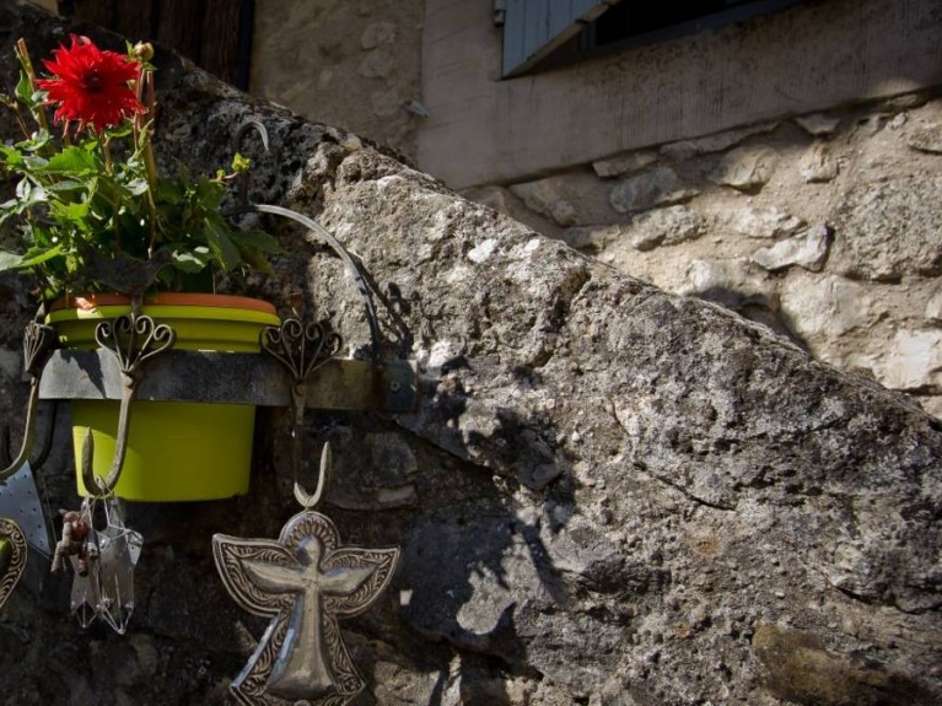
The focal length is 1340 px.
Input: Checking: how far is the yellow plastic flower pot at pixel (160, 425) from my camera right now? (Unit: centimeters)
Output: 104.9
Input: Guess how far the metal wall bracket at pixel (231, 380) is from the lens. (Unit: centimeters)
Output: 103.9
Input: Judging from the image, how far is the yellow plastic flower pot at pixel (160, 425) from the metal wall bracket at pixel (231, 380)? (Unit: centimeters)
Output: 6.8
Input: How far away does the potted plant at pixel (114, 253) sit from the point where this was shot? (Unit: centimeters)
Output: 105.6
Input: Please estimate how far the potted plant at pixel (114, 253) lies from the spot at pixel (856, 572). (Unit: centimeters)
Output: 58.8
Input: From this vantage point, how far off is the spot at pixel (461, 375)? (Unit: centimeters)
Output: 108.4
